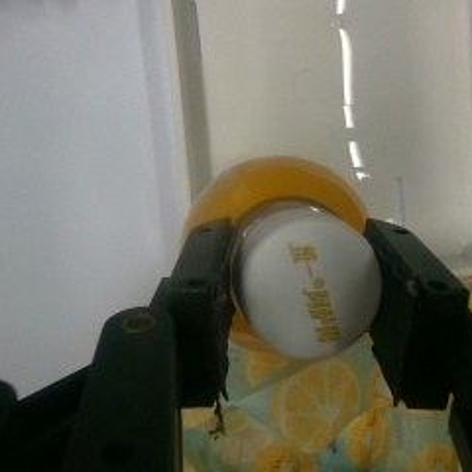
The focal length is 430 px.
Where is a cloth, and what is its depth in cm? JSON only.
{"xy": [311, 417], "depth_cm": 18.8}
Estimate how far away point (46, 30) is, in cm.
24.5
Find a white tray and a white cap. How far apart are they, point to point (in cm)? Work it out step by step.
White tray: pixel (419, 65), depth: about 26.8 cm
White cap: pixel (305, 260), depth: about 8.8 cm
Difference in the image plane: about 14.6 cm
Depth difference = 26.8 - 8.8 = 18.0 cm
Straight-line distance = sqrt(difference in the image plane^2 + depth difference^2) = sqrt(14.6^2 + 18.0^2) = 23.2 cm
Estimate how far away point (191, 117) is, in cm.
25.6
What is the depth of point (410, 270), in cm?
8.4
